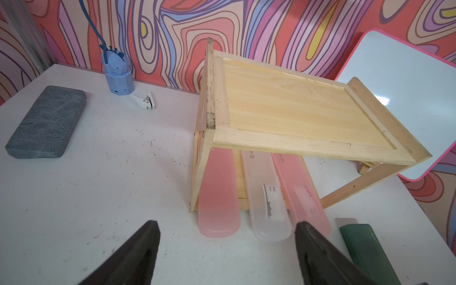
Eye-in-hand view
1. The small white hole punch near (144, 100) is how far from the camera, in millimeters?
421mm
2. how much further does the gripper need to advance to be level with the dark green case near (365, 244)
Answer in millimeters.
148mm
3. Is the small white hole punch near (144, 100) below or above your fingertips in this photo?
Above
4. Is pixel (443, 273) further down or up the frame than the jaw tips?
Down
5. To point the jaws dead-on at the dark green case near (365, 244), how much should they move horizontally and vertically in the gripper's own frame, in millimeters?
Right by 293mm / down by 254mm
